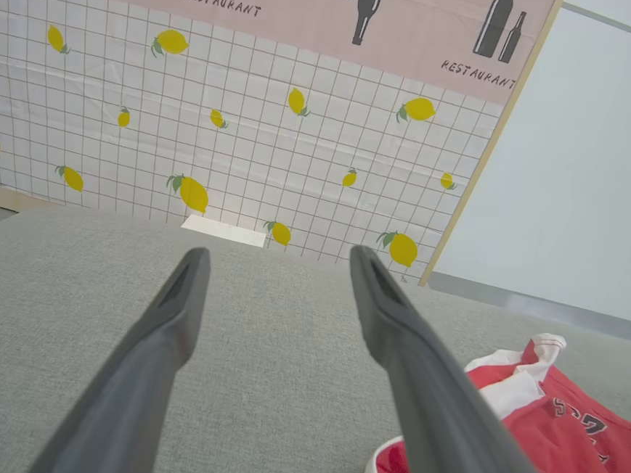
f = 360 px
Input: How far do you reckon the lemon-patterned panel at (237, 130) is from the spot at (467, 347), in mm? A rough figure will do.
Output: Approximately 693 millimeters.
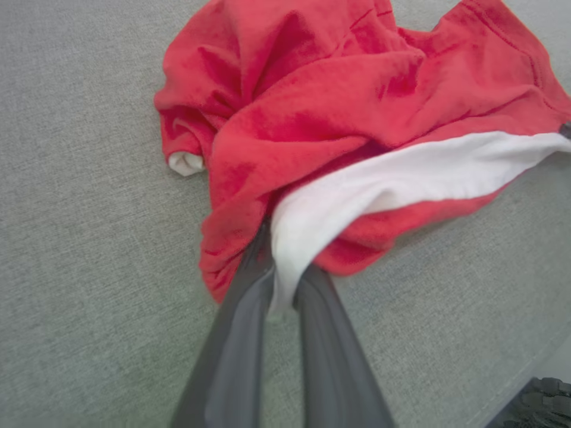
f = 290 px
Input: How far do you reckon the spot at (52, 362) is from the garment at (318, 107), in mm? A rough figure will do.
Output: Approximately 144 millimeters.
